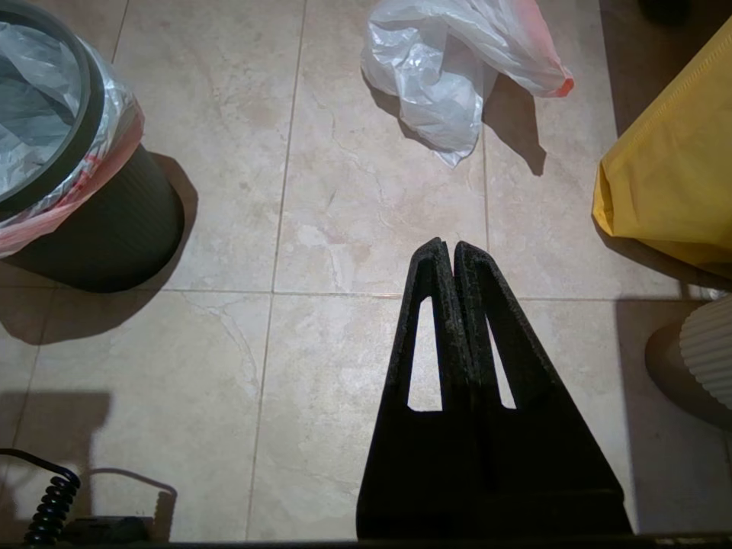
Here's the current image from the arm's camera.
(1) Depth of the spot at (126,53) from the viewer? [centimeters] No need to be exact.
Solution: Roughly 85 centimeters from the viewpoint.
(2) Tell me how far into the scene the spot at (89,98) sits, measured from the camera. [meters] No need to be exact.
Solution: 0.49 meters from the camera.
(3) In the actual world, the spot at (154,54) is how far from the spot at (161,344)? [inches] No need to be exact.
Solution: About 19 inches apart.
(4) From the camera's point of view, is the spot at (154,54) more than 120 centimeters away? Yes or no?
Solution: no
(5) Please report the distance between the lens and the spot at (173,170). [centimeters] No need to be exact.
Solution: Its depth is about 77 centimeters.
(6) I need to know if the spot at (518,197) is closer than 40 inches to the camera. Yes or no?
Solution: yes
